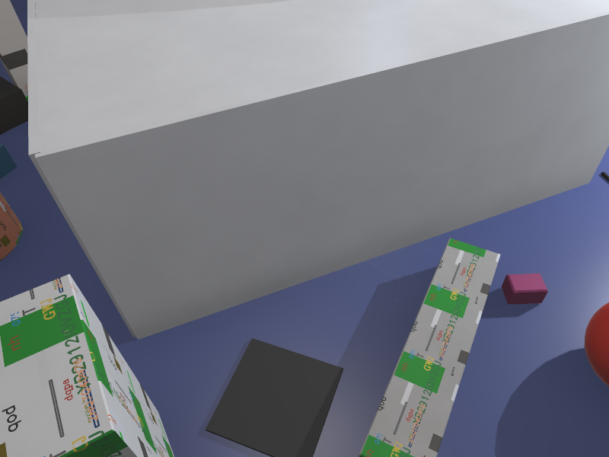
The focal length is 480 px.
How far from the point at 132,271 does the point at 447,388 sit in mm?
236

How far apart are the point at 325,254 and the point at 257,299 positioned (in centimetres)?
7.3

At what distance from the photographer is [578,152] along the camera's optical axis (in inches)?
18.44

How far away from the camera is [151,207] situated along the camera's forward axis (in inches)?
12.55

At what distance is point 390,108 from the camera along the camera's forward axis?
339 millimetres

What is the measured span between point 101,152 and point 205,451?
217 millimetres

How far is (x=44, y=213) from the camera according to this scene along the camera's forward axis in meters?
0.52

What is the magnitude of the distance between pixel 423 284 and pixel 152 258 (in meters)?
0.23

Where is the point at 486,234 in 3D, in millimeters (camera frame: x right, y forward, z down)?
(177, 472, 6)

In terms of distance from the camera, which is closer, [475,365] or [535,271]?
[475,365]

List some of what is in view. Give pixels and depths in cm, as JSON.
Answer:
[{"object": "block", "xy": [524, 289], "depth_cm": 40.4}, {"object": "tile", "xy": [276, 401], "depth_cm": 36.3}]

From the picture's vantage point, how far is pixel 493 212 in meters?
0.48

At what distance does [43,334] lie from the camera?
216 mm

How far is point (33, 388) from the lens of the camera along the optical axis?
7.81 inches

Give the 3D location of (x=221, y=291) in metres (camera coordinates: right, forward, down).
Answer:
(-0.070, 0.406, 0.053)

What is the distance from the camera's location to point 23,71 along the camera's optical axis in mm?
649

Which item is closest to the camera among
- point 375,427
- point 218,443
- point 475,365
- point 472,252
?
point 375,427

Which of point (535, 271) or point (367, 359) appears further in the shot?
point (535, 271)
